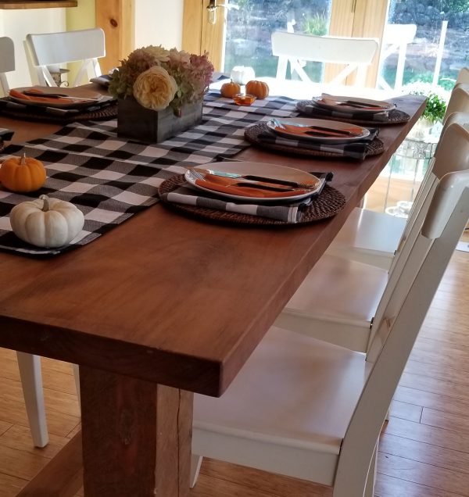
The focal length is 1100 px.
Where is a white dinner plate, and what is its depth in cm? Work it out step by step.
Location: (258, 172)
Edge pixels: (186, 173), (320, 184)
Size in the image = √((320 − 186)² + (184 − 173)²) = 134 px
Actual size ≈ 27.2 cm
Depth = focal length × actual size ÷ size in the image = 1100 × 27.2 ÷ 134 = 223.3 cm
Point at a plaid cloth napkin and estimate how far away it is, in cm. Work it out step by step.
Location: (241, 207)
Edge pixels: (161, 198), (308, 204)
Size in the image = √((308 − 161)² + (204 − 198)²) = 147 px
Actual size ≈ 26.6 cm
Depth = focal length × actual size ÷ size in the image = 1100 × 26.6 ÷ 147 = 199.0 cm
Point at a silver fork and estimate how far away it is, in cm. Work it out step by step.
Location: (248, 183)
Edge pixels: (191, 173), (296, 188)
Size in the image = √((296 − 191)² + (188 − 173)²) = 106 px
Actual size ≈ 20.4 cm
Depth = focal length × actual size ÷ size in the image = 1100 × 20.4 ÷ 106 = 211.7 cm
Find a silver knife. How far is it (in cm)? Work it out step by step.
Location: (255, 178)
Edge pixels: (194, 169), (316, 186)
Size in the image = √((316 − 194)² + (186 − 169)²) = 123 px
Actual size ≈ 24.2 cm
Depth = focal length × actual size ÷ size in the image = 1100 × 24.2 ÷ 123 = 216.4 cm
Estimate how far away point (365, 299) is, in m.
2.535
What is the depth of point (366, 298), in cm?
254.5
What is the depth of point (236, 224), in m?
1.958
